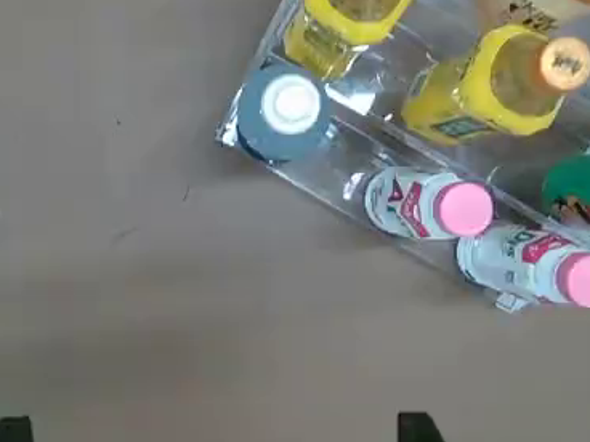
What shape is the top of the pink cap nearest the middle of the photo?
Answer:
The top of the cap is round.
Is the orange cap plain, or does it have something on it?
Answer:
It has dark markings on it.
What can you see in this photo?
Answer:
Several bottles in a clear container on a surface, and gripper tips
If I drew a straight line from the blue bottle at (282,109) to pixel (369,31), how long would it be?
Answer:
0.076 meters
